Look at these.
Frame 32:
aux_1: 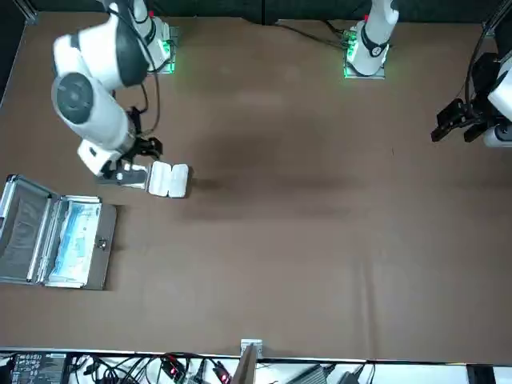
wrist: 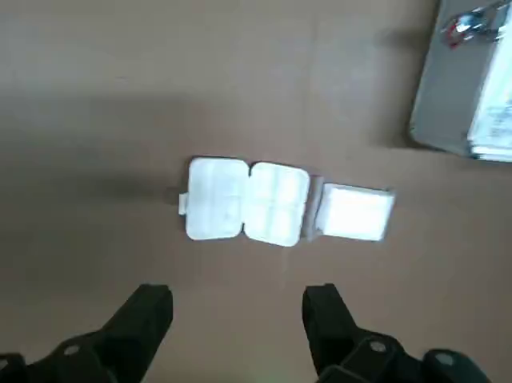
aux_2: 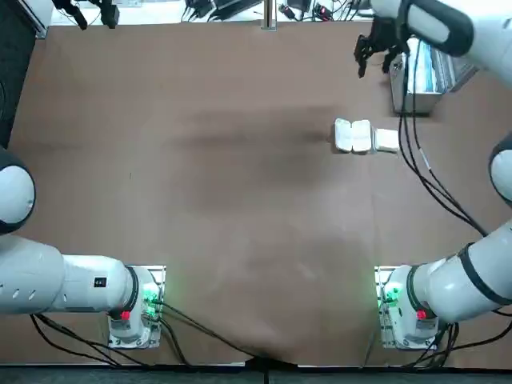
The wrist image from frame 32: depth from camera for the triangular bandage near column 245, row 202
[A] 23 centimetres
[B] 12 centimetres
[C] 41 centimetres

[C] 41 centimetres

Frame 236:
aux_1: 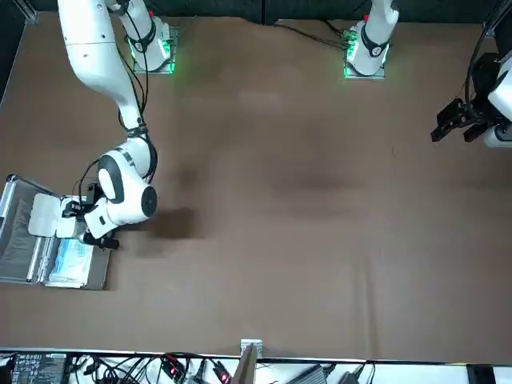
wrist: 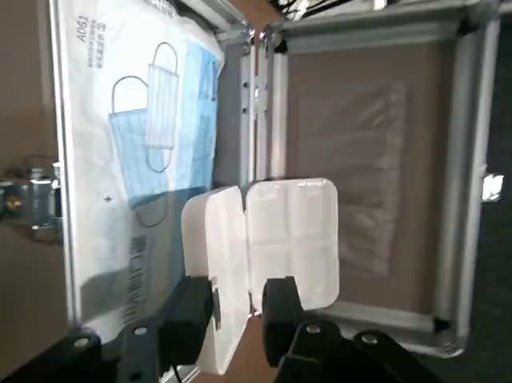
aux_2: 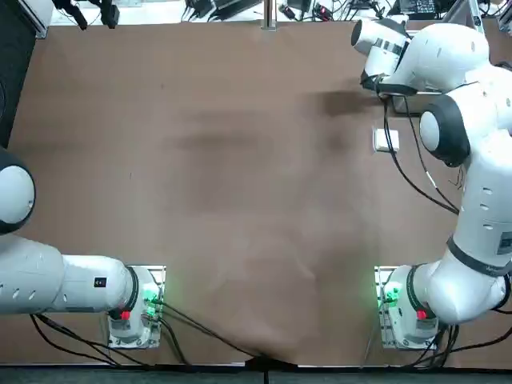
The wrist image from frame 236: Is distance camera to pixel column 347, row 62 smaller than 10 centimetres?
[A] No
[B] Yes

[A] No

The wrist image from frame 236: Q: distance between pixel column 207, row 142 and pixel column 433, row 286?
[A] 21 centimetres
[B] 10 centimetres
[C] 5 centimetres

[A] 21 centimetres

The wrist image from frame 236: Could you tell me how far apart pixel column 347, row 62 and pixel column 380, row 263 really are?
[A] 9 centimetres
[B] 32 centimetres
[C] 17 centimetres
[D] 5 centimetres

[C] 17 centimetres

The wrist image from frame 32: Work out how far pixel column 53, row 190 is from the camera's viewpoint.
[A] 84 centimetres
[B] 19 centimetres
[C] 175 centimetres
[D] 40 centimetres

[D] 40 centimetres

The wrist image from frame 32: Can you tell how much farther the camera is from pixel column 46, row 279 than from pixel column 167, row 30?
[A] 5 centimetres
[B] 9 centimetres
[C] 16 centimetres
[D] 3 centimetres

[B] 9 centimetres

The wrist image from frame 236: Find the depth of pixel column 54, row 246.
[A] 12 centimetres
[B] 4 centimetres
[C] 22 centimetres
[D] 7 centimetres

[A] 12 centimetres

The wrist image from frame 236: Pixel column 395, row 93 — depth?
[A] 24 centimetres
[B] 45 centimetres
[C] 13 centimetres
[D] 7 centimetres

[A] 24 centimetres

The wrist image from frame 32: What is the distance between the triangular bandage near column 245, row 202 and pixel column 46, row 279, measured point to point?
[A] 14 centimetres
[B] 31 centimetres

[B] 31 centimetres

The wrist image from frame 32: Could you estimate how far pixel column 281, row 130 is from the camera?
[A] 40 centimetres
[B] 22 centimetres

[A] 40 centimetres

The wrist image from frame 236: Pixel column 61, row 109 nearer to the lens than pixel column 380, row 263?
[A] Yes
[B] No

[A] Yes

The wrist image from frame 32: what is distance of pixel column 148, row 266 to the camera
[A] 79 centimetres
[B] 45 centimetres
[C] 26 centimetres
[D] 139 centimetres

[B] 45 centimetres

